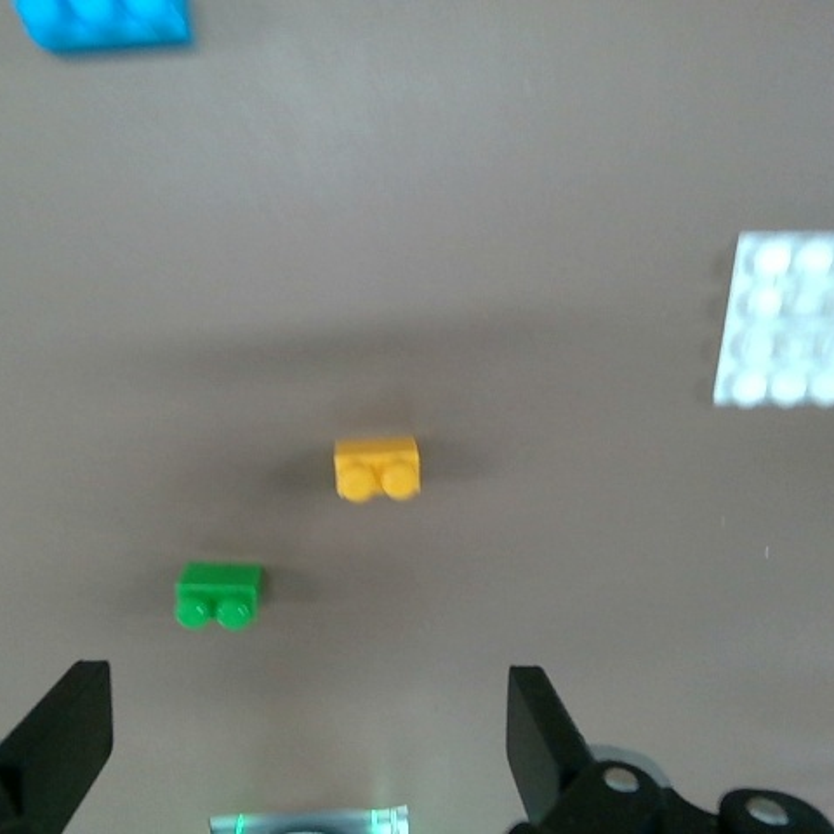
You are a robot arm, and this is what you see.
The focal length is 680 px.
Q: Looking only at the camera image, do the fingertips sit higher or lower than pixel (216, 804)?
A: higher
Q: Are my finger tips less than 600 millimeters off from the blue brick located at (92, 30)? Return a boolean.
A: true
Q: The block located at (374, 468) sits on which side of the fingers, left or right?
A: right
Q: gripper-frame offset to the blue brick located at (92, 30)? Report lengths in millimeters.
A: left: 149, up: 280, forward: 267
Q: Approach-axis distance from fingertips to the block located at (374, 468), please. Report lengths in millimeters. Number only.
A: 341
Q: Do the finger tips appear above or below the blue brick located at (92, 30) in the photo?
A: below
